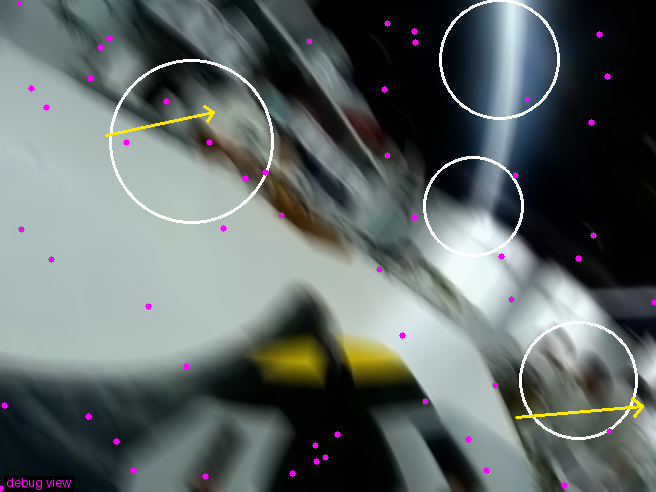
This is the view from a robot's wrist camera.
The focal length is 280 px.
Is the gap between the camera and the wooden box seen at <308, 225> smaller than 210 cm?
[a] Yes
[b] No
a
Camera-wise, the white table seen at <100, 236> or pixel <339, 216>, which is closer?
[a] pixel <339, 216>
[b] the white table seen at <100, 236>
b
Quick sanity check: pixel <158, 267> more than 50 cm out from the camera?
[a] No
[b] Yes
a
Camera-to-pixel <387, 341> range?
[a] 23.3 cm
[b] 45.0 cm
b
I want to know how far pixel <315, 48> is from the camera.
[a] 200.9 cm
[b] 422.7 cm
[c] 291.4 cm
a
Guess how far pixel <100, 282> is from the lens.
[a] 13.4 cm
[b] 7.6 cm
a
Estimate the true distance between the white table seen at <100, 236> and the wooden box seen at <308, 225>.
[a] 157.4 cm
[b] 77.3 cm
b
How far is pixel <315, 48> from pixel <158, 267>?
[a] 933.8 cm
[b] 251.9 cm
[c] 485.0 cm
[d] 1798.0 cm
b
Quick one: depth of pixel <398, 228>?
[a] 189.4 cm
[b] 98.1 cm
a
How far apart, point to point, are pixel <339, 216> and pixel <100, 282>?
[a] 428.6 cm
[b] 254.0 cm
a
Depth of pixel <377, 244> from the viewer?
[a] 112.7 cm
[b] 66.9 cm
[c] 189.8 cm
c
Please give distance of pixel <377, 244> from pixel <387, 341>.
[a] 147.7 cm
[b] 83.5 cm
a
